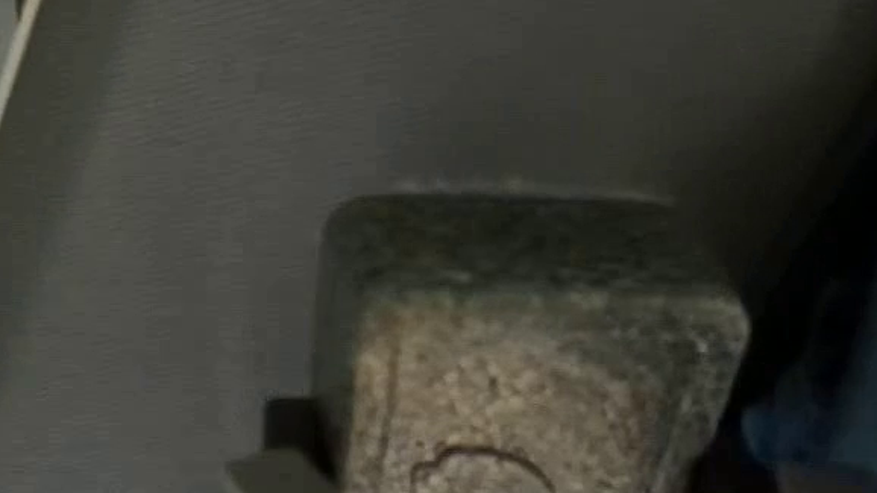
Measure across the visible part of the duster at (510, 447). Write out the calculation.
True size: about 4.7 cm
Opposite edges: (332, 438), (693, 457)
Size in pixels = sqrt((693 - 332)^2 + (457 - 438)^2) = 361 px
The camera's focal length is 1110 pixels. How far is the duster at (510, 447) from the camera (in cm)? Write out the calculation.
Distance = focal length * true size / size in pixels = 1110 * 4.7 / 361 = 14.5 cm
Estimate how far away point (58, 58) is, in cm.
22.9
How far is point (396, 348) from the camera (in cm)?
13.9
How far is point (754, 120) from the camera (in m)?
0.23
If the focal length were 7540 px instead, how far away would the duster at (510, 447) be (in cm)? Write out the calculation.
Distance = focal length * true size / size in pixels = 7540 * 4.7 / 361 = 98.2 cm
